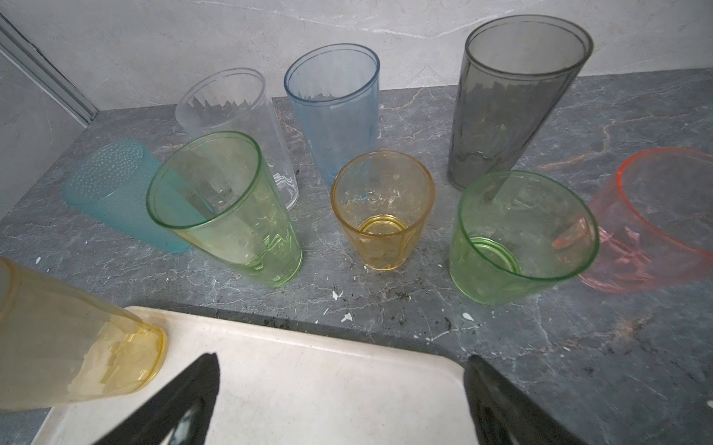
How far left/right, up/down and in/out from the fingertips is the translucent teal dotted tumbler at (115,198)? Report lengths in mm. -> 206mm to the left, 7mm up and 145mm forward to reach the translucent teal dotted tumbler at (115,198).
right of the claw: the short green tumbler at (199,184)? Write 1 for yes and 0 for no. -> 0
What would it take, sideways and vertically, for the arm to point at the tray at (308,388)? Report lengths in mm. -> Move the gripper 32mm to the left and 130mm down.
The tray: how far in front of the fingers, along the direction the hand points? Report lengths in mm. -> About 72mm.
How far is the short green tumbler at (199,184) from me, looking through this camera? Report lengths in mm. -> That's 203mm.
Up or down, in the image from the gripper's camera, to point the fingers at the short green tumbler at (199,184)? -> Up, in its own frame.
